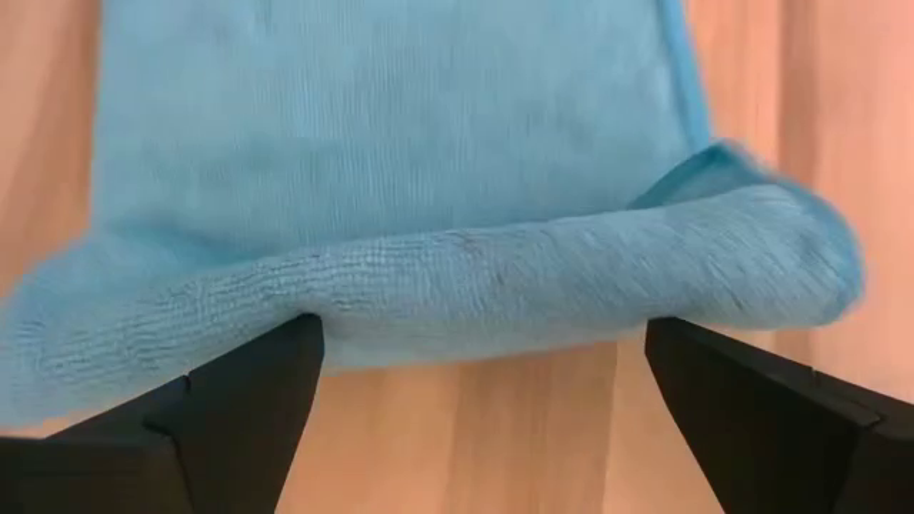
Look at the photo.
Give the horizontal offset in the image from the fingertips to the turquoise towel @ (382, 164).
Roughly 0.035 m left for the turquoise towel @ (382, 164).
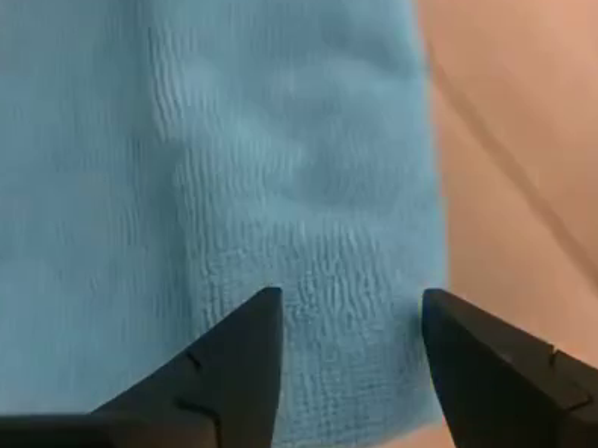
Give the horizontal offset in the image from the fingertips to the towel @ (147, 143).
Roughly 0.063 m left for the towel @ (147, 143).
